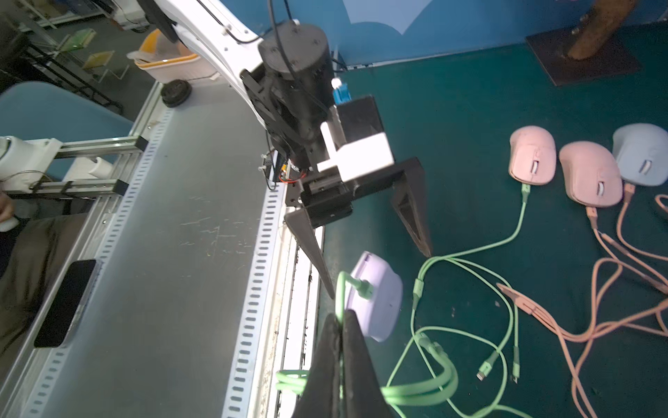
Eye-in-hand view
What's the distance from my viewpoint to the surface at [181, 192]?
About 54.9cm.
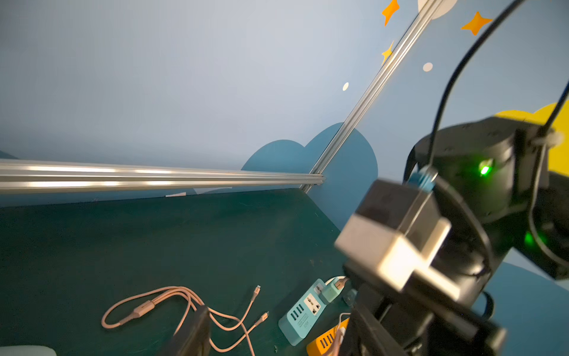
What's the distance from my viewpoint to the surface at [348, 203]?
About 80.2cm.
